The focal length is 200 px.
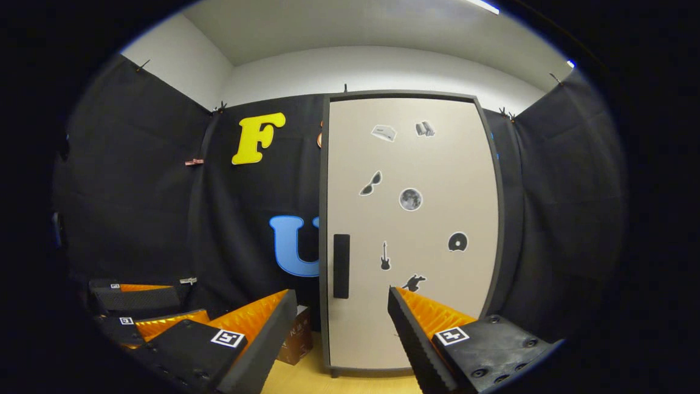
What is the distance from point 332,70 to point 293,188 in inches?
40.64

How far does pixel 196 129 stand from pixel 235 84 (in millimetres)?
661

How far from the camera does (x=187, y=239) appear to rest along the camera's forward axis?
77.7 cm

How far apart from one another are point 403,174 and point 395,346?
17.34 inches

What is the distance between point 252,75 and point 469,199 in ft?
5.764

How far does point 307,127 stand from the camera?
3.021 feet

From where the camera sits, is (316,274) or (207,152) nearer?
(316,274)

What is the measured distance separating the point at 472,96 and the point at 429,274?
0.505m

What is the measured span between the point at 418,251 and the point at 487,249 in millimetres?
158

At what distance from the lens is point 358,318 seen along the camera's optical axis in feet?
1.108

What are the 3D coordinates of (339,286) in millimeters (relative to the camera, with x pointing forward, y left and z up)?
(335, 18, -192)

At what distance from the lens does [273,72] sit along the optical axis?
3.812ft

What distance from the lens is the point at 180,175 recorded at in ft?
2.526

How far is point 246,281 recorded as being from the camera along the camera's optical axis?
2.622 feet

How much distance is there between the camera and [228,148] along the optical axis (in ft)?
3.024

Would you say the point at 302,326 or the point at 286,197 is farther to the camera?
the point at 286,197

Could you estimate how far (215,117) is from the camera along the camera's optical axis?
974mm

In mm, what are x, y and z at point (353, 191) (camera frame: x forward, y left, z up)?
(384, -8, 13)

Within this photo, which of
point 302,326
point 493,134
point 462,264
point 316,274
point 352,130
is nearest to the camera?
point 462,264

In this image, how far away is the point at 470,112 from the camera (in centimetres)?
37.1

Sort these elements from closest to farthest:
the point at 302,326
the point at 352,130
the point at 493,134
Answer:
the point at 352,130 < the point at 302,326 < the point at 493,134

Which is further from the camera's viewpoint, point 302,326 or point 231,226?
point 231,226

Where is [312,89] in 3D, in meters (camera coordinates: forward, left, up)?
(1.085, 0.233, 0.802)
